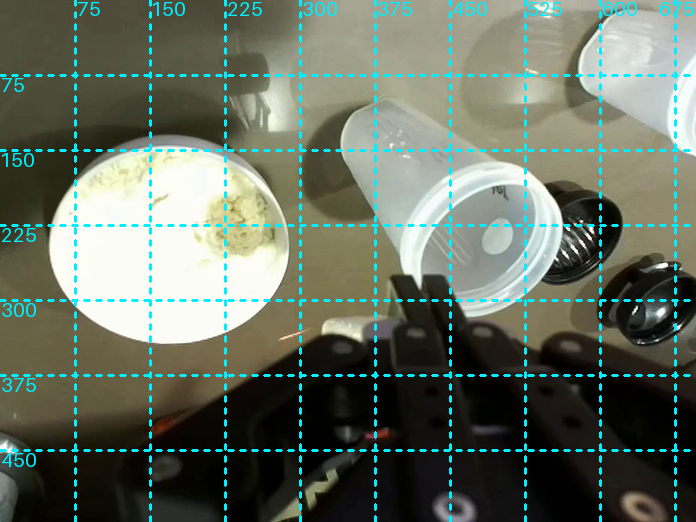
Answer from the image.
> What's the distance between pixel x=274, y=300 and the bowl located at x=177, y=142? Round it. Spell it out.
Twenty centimetres
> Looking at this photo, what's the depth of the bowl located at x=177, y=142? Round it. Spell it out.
Thirty-five centimetres
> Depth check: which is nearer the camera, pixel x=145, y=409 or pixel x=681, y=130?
Pixel x=681, y=130
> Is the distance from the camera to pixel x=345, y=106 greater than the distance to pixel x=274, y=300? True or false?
False
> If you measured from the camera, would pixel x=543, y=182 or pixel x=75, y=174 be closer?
Pixel x=75, y=174
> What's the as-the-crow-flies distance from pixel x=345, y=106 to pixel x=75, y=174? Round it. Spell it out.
Twenty-one centimetres
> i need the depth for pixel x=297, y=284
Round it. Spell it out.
Fifty centimetres
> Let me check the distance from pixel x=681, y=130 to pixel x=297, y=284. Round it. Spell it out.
Thirty-two centimetres
